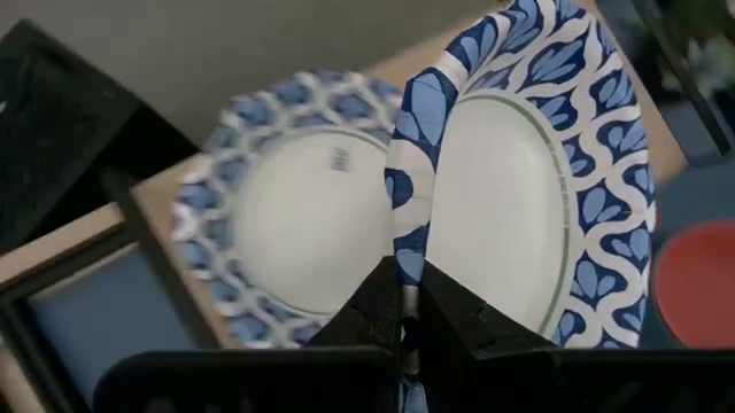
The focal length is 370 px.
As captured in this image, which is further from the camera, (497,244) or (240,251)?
(240,251)

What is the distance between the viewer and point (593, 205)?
163 millimetres

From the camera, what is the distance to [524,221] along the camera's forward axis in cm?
16.0

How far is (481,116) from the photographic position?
0.468ft

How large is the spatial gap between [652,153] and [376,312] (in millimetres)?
338

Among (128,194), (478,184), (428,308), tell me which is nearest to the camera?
(428,308)

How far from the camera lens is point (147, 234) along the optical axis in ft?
0.728

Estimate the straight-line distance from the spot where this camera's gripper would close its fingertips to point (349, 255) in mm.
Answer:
144

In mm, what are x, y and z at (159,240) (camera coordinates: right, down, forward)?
(-127, 18, 222)

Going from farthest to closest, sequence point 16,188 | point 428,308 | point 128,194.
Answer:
point 16,188 → point 128,194 → point 428,308

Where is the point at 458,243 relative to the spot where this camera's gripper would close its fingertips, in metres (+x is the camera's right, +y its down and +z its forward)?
(0.023, -0.006, 0.030)

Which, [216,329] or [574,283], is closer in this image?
[574,283]

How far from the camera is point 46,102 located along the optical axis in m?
0.371

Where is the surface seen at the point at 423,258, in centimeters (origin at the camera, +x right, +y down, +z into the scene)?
(1.2, 1.2, 8.8)

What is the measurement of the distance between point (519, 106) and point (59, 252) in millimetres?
426

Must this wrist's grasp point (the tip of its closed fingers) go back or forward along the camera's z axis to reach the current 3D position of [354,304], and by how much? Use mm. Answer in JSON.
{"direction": "back", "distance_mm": 34}

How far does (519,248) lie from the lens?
159mm

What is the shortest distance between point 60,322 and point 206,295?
250 millimetres

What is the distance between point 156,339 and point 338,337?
0.386m

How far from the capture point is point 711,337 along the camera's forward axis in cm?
38.9

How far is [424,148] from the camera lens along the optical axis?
8.8 cm

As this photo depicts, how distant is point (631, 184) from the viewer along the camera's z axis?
0.156 m

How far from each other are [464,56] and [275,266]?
7.45 inches

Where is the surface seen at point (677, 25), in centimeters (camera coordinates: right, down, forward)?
(36.5, -22.0, 43.9)

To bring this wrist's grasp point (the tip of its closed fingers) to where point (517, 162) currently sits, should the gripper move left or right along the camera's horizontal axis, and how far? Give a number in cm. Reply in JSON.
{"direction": "right", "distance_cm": 5.2}

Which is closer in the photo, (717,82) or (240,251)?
(240,251)

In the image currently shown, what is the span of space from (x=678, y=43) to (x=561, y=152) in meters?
0.435
